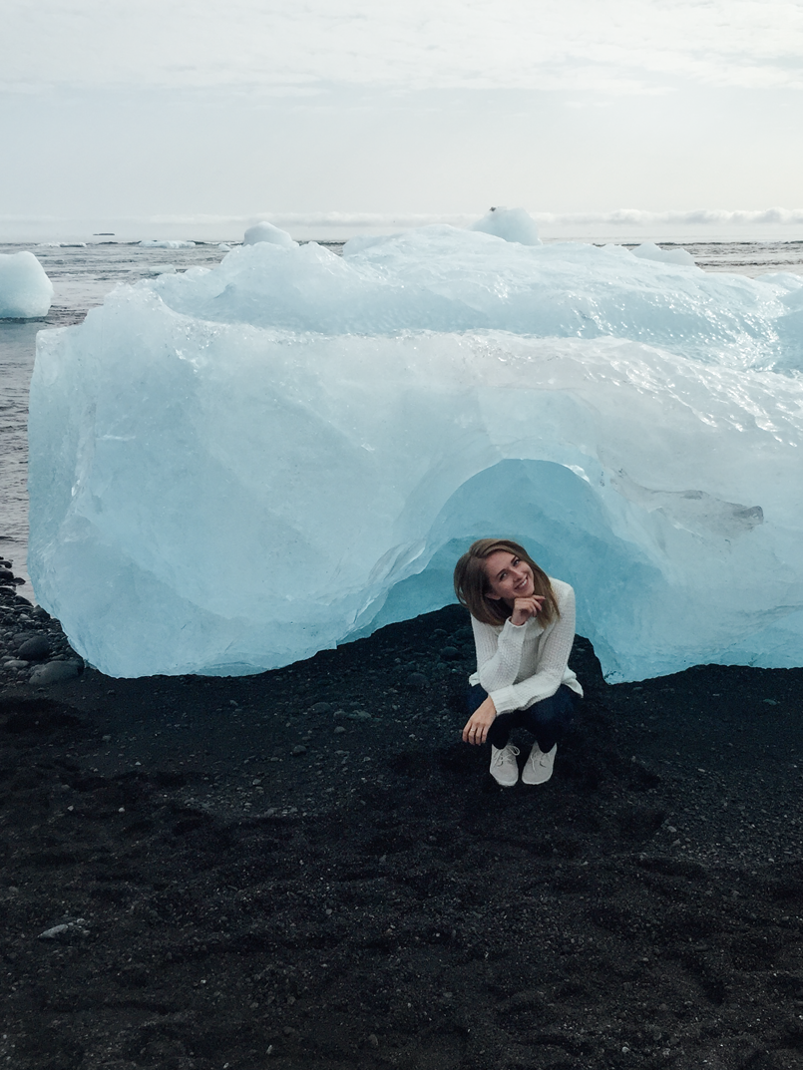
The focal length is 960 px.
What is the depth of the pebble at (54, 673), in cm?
416.0
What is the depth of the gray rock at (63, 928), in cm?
270.3
